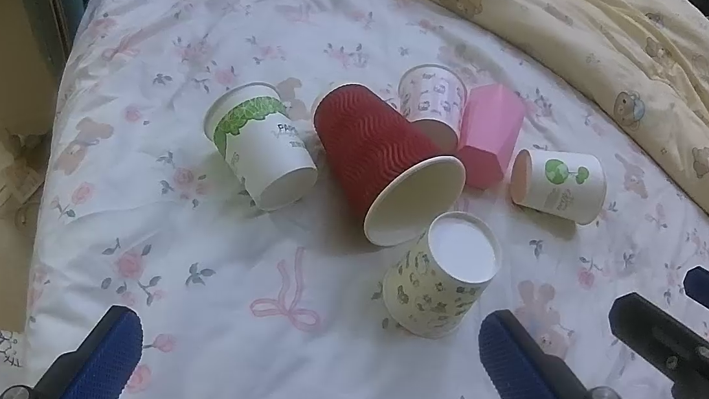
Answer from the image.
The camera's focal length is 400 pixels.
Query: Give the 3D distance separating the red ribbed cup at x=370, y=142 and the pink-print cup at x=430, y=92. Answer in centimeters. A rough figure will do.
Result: The distance is about 10 centimeters.
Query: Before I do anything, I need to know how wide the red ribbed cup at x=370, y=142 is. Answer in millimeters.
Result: Around 67 millimeters, I'd say.
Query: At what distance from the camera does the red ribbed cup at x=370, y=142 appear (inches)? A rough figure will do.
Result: The camera is 11 inches from the red ribbed cup at x=370, y=142.
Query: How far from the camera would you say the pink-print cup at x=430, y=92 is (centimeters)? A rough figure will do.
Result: The pink-print cup at x=430, y=92 sits about 33 centimeters away.
